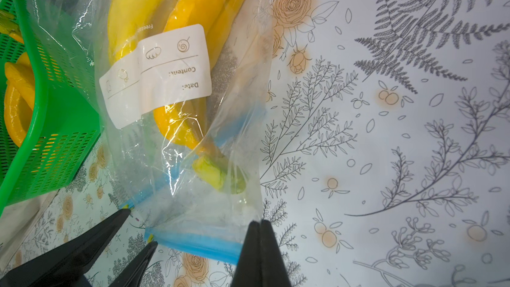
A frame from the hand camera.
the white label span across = 5.3 cm
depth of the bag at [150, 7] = 17.6 cm
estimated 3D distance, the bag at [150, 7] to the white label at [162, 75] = 6.2 cm
